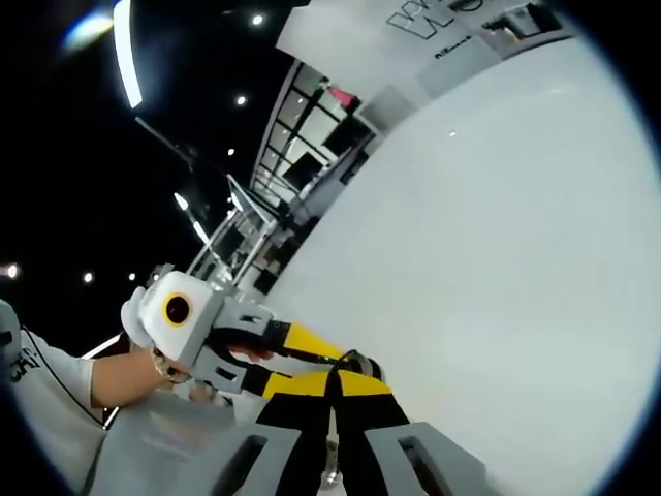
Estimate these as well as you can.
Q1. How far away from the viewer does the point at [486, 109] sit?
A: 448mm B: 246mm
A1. B: 246mm

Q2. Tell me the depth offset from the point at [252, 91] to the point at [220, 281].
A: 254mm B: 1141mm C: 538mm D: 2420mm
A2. D: 2420mm

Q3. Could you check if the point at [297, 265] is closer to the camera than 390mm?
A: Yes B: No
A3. B: No

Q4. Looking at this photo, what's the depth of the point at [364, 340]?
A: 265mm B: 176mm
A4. B: 176mm

